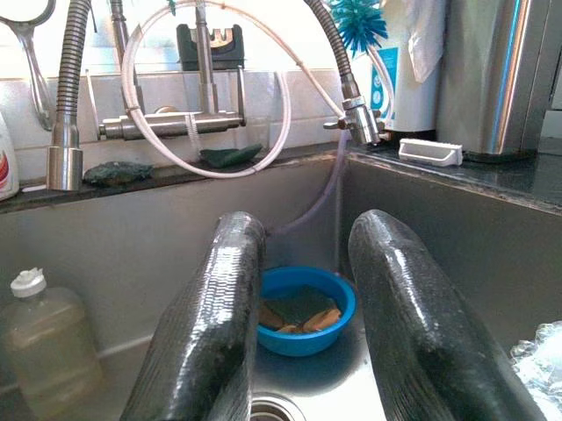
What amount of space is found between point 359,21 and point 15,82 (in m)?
0.40

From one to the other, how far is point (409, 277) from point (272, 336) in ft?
1.30

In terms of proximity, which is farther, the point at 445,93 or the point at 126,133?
the point at 445,93

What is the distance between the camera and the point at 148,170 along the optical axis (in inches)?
17.66

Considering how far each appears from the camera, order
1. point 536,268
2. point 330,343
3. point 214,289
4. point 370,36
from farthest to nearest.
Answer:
point 330,343 > point 370,36 > point 536,268 > point 214,289

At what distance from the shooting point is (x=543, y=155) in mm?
469

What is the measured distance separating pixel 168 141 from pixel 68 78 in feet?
0.63

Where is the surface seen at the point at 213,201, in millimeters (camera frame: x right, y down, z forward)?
(-93, -13, 480)

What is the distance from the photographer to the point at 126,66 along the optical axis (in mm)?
405

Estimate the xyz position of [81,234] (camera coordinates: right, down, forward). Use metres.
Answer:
(-0.235, 0.027, 0.410)

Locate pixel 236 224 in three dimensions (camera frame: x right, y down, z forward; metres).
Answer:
(-0.011, 0.003, 0.088)

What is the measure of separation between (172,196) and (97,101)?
0.469 feet

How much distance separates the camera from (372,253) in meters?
0.08

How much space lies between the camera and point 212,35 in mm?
494

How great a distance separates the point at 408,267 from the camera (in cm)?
6.9

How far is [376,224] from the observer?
8.9 cm

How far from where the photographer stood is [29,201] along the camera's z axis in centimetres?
38.6

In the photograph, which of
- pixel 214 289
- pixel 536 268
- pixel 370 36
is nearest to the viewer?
pixel 214 289

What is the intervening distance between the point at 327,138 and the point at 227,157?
8.11 inches

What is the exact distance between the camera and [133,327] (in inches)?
18.49

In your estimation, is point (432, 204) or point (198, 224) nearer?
point (432, 204)

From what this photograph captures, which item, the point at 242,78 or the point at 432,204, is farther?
the point at 242,78

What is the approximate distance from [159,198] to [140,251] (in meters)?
0.07
